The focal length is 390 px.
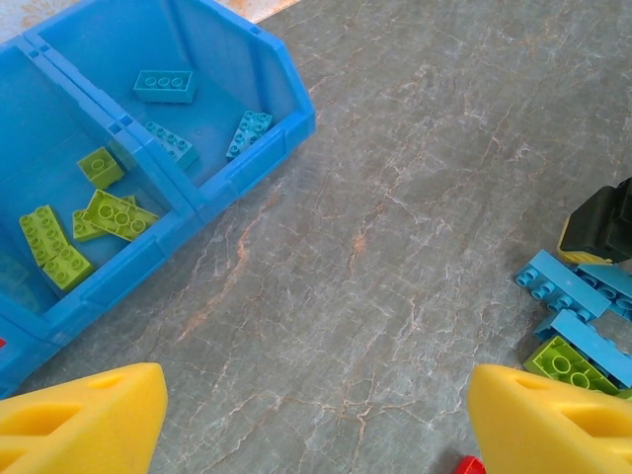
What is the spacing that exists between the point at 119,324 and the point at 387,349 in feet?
0.783

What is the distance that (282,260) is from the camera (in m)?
0.369

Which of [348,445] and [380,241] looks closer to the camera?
[348,445]

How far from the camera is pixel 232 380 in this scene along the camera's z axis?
323 millimetres

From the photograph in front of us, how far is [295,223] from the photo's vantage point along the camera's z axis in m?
0.386

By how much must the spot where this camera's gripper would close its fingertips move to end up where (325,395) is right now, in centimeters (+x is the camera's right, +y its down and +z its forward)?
(1.0, 9.3, 22.0)

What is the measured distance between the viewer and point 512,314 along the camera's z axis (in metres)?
0.335

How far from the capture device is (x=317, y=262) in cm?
36.7

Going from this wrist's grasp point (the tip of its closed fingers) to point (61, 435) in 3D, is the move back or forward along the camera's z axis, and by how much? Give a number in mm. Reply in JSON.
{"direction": "back", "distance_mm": 33}

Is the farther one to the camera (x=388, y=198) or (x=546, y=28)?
(x=546, y=28)

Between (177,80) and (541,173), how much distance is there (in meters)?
0.416

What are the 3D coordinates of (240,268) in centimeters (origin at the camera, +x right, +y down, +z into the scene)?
(-6.7, 2.9, 36.7)

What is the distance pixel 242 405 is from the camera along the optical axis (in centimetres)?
31.3

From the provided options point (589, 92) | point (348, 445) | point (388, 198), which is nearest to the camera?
point (348, 445)

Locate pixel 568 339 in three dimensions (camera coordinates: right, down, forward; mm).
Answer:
(196, 77, 294)

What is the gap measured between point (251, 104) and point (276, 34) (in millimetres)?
145

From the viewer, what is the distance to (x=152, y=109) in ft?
1.510

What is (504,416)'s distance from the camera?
0.079m

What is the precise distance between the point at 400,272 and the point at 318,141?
0.173m

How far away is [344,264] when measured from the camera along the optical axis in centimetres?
36.4

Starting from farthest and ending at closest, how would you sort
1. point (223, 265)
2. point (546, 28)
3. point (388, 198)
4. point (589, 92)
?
point (546, 28), point (589, 92), point (388, 198), point (223, 265)

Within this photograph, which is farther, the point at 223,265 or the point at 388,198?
the point at 388,198

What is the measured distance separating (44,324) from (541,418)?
0.330 m

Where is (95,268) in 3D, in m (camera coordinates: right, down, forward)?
(-0.202, 0.028, 0.361)

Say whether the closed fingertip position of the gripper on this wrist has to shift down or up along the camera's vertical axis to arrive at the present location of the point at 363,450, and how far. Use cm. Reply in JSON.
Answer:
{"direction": "down", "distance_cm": 12.8}

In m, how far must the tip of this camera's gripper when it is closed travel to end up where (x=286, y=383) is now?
0.242

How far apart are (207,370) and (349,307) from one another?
132 mm
